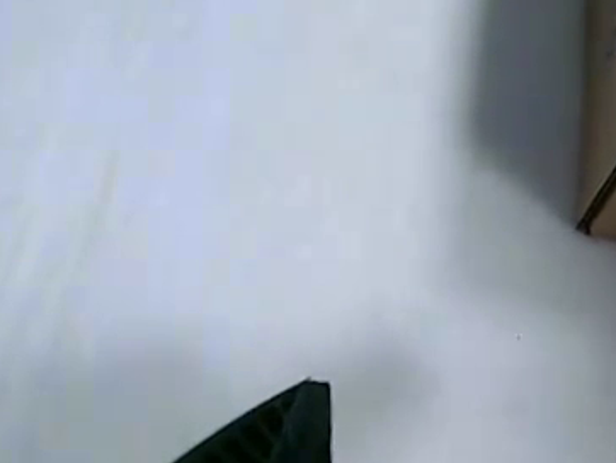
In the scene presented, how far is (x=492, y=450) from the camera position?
0.16 m

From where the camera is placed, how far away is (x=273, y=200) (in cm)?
19.4

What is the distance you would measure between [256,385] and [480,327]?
0.177 feet

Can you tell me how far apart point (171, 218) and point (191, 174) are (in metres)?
0.01

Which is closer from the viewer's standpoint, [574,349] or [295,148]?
[574,349]

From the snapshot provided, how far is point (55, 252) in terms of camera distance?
0.616 ft

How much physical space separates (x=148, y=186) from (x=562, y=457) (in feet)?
0.39

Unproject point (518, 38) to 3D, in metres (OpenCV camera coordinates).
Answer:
(0.060, -0.055, 0.218)

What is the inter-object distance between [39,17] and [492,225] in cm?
13.6

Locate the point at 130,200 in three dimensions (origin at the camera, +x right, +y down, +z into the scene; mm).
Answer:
(-44, -8, 194)

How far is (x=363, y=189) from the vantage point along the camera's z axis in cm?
19.5

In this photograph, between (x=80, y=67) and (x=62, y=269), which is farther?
(x=80, y=67)

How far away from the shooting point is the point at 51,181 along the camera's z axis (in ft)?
0.65

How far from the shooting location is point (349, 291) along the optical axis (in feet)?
0.60

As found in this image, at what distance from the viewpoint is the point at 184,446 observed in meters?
0.17

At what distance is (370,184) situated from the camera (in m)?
0.20

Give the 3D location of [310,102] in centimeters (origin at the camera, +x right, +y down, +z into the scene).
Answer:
(0.1, -3.4, 20.8)

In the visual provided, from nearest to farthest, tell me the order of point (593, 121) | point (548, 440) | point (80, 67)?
point (548, 440), point (593, 121), point (80, 67)

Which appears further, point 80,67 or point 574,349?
point 80,67

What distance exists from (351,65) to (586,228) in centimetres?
7.7

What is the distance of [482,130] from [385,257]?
0.05m

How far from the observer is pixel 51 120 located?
206mm

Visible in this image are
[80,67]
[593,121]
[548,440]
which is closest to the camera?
[548,440]
